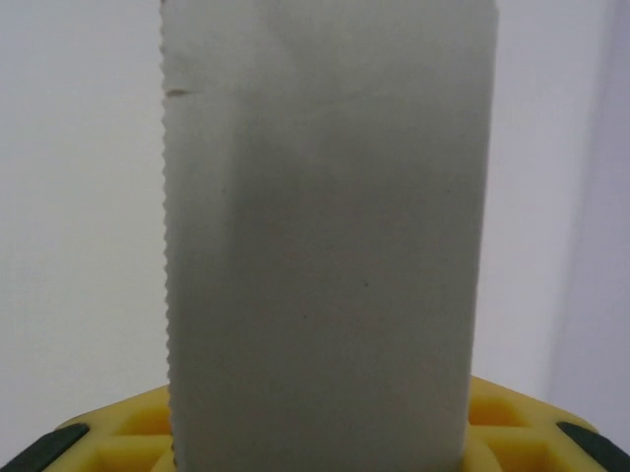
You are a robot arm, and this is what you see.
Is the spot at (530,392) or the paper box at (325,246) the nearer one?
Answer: The paper box at (325,246)
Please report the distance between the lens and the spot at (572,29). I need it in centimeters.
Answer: Roughly 33.4cm
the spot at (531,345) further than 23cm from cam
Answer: Yes
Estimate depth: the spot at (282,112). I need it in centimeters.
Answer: Roughly 5.0cm
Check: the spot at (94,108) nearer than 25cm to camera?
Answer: Yes
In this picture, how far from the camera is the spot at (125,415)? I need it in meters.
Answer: Roughly 0.066m
